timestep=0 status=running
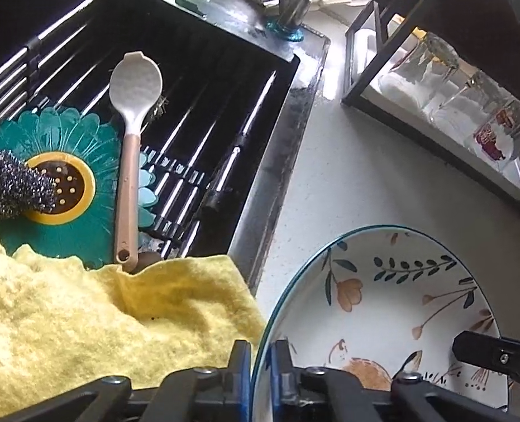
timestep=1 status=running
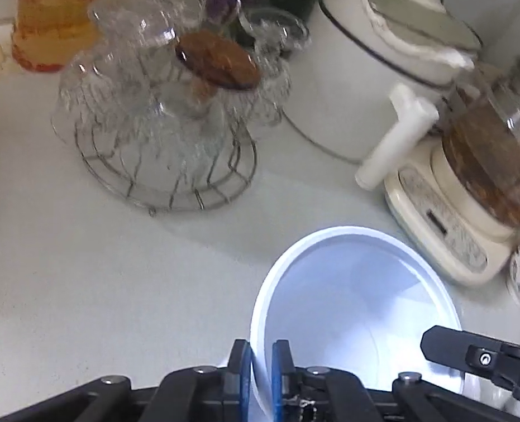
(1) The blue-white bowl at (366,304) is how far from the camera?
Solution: about 21.2 cm
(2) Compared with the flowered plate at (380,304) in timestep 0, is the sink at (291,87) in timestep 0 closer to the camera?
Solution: no
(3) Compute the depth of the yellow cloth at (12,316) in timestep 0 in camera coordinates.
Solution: about 18.1 cm
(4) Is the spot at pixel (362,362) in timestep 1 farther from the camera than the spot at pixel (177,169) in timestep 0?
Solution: no
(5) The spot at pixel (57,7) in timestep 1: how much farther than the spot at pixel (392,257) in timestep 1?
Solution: about 14.1 cm
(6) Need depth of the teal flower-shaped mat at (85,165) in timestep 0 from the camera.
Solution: about 34.7 cm
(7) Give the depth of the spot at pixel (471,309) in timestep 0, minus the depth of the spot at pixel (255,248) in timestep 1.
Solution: -12.4 cm
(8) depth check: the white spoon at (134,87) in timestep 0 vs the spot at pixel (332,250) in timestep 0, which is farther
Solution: the white spoon at (134,87) in timestep 0
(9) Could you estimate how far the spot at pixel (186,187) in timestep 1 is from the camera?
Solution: about 35.1 cm
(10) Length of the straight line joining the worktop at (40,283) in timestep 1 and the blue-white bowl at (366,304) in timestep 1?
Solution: about 21.4 cm
